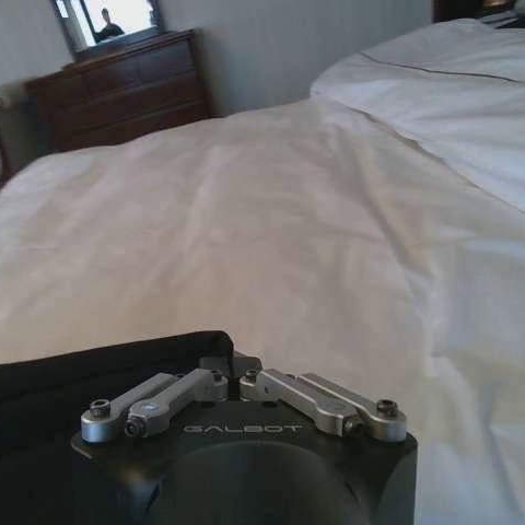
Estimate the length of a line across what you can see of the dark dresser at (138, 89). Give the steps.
Real span ≈ 108.1 cm
Edges: (44, 117), (200, 71)
Span in pixels = √((200 - 44)² + (117 - 71)²) = 163 px
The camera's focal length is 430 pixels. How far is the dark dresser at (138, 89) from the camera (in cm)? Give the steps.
Distance from the camera = focal length × real span / span in pixels = 430 × 108.1 / 163 = 285.2 cm
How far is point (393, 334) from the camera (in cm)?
38.1
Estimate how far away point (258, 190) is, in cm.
69.6
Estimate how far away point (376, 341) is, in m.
0.38
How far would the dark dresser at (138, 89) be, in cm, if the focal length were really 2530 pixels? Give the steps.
Distance from the camera = focal length × real span / span in pixels = 2530 × 108.1 / 163 = 1677.9 cm
